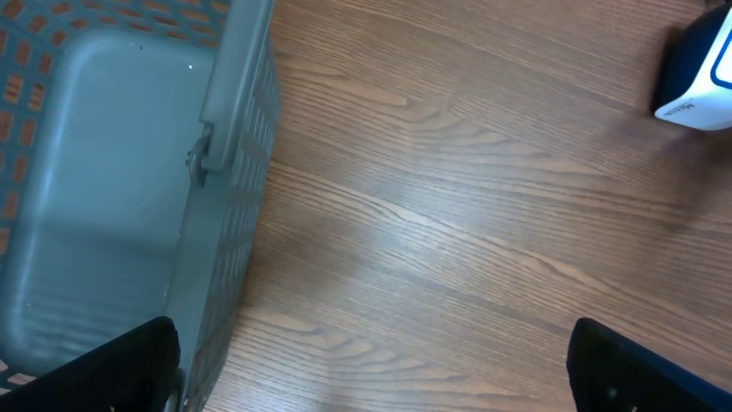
Query: How far is point column 152, row 358 from me, looking through this camera?
Result: 0.085 meters
Query: How far is point column 661, row 104 from me, looking through this camera?
Result: 0.443 meters
Query: How far is point column 448, row 244 from me, looking through this camera?
Result: 0.437 meters
Query: How far is point column 565, row 280 from me, looking through this camera?
Result: 0.445 meters
Query: How far is point column 541, row 62 from me, looking through this camera?
Result: 0.451 meters
Query: How far is point column 423, row 64 from me, looking through this camera?
Result: 0.442 meters
Query: Depth to point column 219, row 86, please.
Result: 0.146 meters
Query: Point column 423, row 64 from point column 541, row 62, distance?
Result: 0.147 meters
